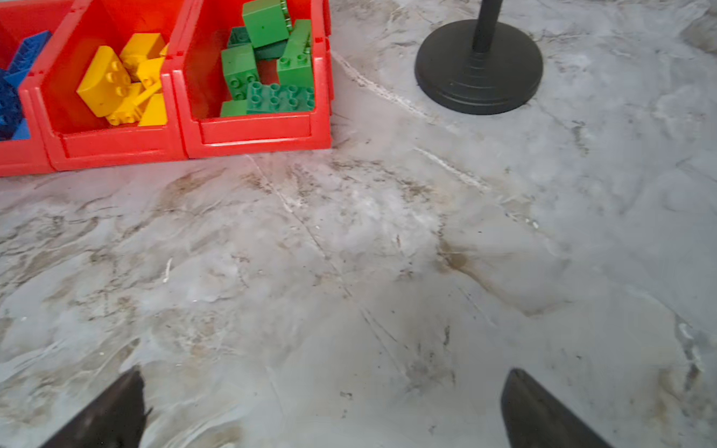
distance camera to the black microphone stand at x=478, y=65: 33cm.
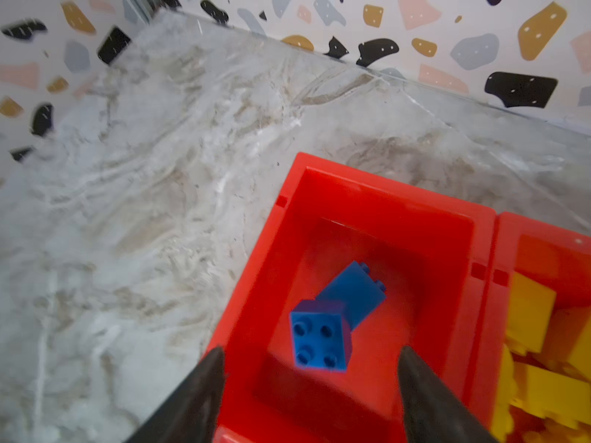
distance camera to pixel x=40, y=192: 31cm.
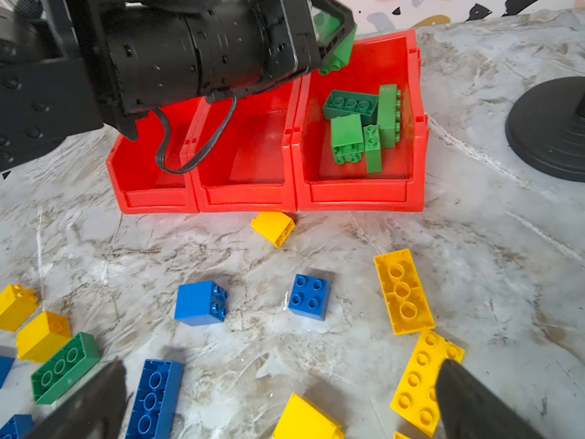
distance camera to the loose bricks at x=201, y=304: 31cm.
